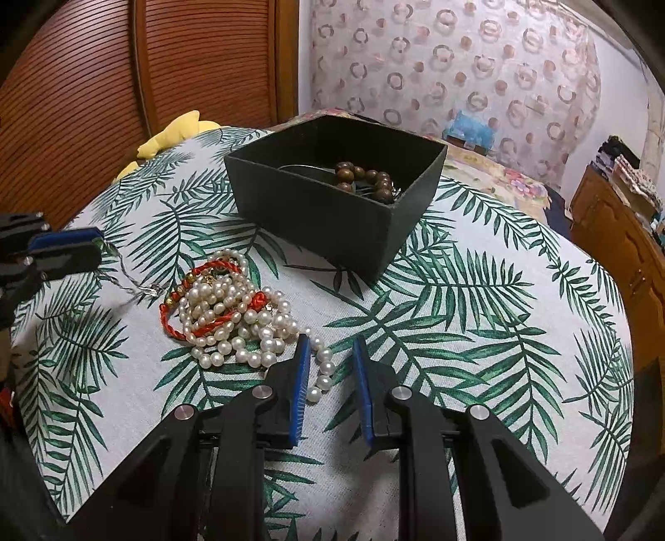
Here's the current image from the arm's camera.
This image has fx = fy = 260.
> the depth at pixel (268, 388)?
Maybe 7.9 cm.
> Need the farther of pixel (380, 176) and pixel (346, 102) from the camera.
Pixel (346, 102), it's more distant.
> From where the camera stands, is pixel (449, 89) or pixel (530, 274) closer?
Pixel (530, 274) is the nearer one.
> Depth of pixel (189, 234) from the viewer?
I'd estimate 18.8 cm.
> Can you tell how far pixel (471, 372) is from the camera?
Looks like 12.0 cm.
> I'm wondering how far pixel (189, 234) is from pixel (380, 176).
roughly 16.6 cm
